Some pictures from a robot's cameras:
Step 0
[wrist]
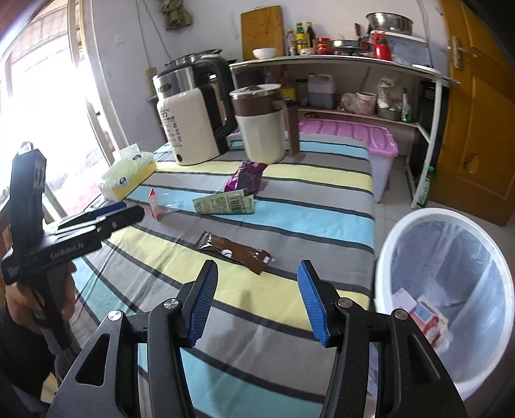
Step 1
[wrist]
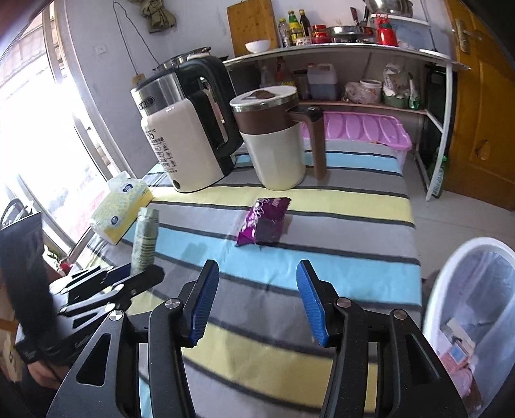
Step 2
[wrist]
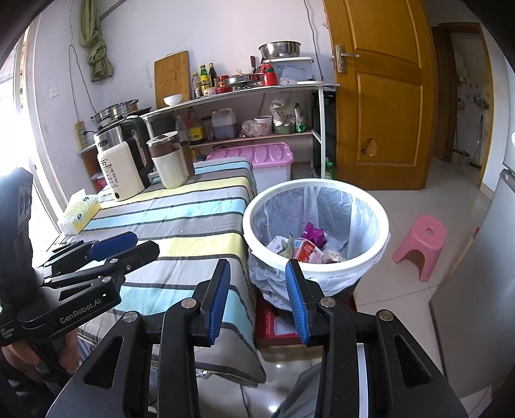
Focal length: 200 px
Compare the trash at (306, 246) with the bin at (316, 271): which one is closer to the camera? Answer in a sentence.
Of the trash at (306, 246) and the bin at (316, 271), the camera is closer to the bin.

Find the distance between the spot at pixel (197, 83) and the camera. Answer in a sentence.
The spot at pixel (197, 83) sits 45.6 inches from the camera.

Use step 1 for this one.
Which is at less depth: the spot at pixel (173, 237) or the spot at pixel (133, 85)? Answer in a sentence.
When the spot at pixel (173, 237) and the spot at pixel (133, 85) are compared by distance to the camera, the closer is the spot at pixel (173, 237).

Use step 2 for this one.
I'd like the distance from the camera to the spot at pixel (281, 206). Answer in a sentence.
Looking through the camera, the spot at pixel (281, 206) is about 16.4 inches away.

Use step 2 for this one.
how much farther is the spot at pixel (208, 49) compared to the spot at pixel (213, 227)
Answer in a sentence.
Along the viewing axis, the spot at pixel (208, 49) lies beyond the spot at pixel (213, 227) by 27.8 inches.

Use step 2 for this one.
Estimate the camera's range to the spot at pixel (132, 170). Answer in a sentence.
By my estimate, the spot at pixel (132, 170) is 18.7 inches from the camera.

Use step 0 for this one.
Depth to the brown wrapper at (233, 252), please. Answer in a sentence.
In camera coordinates, the brown wrapper at (233, 252) has a depth of 8.1 inches.

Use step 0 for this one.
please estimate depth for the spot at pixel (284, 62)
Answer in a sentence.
From the lens, the spot at pixel (284, 62) is about 31.5 inches away.

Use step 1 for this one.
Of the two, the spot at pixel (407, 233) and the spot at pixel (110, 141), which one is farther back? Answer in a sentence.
Comparing the spot at pixel (110, 141) and the spot at pixel (407, 233), the more distant object is the spot at pixel (110, 141).

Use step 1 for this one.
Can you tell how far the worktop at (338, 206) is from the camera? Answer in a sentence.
The photo places the worktop at (338, 206) at a depth of 9.4 inches.

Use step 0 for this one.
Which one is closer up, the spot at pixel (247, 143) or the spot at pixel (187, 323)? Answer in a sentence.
Out of the spot at pixel (247, 143) and the spot at pixel (187, 323), closest to the camera is the spot at pixel (187, 323).

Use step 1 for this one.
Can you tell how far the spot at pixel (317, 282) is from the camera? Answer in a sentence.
The z-distance from the camera to the spot at pixel (317, 282) is 3.8 inches.

